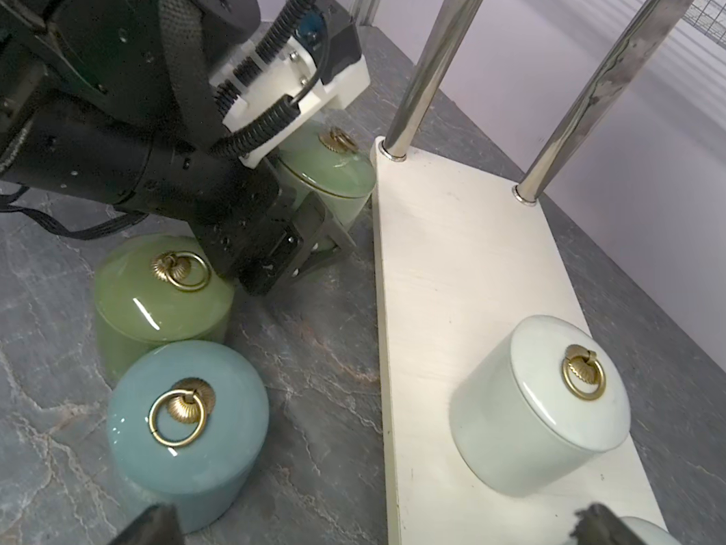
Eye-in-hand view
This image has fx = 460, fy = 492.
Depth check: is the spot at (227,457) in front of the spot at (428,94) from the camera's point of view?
Yes.

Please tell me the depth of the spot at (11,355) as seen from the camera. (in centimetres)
About 28.9 centimetres.

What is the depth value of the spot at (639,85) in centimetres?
About 55.8 centimetres.

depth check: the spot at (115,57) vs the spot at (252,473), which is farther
The spot at (252,473).

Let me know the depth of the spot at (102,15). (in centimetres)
About 14.2 centimetres.

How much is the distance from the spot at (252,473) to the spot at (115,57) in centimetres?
About 23.7 centimetres.

